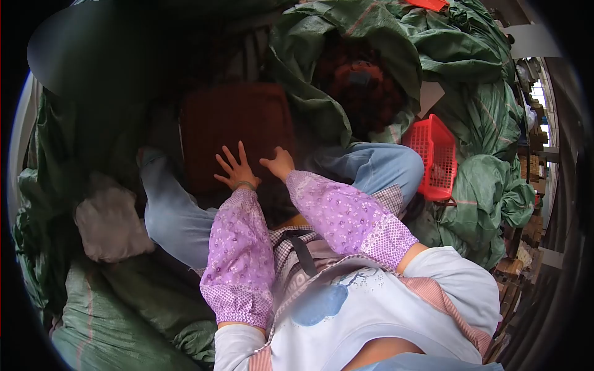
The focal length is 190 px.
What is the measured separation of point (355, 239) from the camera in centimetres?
28.5

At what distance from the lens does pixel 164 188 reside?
1.188 ft

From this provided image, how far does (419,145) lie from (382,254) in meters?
0.650

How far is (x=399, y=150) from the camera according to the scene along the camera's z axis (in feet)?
1.549

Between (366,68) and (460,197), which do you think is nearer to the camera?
(366,68)

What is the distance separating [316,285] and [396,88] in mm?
842

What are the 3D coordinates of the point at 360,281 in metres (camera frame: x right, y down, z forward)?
(0.074, 0.115, 0.204)

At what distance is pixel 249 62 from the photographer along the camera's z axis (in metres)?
0.655

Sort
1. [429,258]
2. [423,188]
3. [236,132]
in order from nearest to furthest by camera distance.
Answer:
1. [429,258]
2. [236,132]
3. [423,188]

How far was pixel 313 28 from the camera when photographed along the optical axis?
488 mm

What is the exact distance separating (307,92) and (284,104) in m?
0.131

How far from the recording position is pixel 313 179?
372mm

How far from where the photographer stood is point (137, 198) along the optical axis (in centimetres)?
55.8

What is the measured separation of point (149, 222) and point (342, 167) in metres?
0.572

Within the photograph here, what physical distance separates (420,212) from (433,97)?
75.5 centimetres

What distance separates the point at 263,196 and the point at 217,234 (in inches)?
17.36

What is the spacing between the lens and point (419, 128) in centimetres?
68.4

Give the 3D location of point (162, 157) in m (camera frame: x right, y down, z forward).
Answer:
(-0.441, -0.094, 0.489)

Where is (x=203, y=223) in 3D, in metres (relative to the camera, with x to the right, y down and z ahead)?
(-0.190, 0.071, 0.336)

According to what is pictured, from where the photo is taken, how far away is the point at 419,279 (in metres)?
0.169

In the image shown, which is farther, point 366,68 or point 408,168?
point 366,68

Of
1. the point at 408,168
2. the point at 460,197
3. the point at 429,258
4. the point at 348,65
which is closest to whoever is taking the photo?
the point at 429,258
